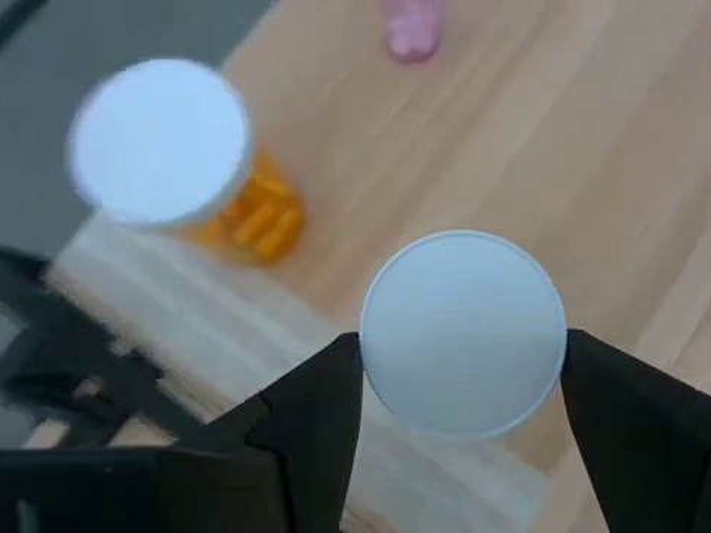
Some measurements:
**Question:** Judging by the image, how wide do you think the white cap at (464, 335) is?
**Answer:** Roughly 0.043 meters.

**Question:** hey which is further back, the white cap at (464, 335) or the white-capped translucent pink bottle
**Answer:** Farther: the white-capped translucent pink bottle

